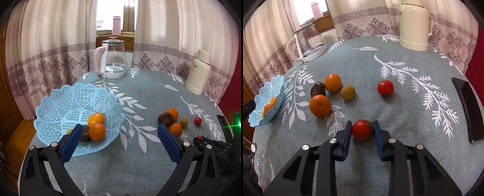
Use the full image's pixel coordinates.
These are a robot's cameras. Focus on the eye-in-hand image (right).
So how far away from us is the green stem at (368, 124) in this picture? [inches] roughly 4.4 inches
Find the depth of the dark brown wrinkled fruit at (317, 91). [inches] roughly 6.6 inches
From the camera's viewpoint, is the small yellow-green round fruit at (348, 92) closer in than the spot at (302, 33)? yes
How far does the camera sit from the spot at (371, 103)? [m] roughly 0.156 metres
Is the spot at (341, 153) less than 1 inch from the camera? no
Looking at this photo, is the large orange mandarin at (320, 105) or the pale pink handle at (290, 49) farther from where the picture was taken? the pale pink handle
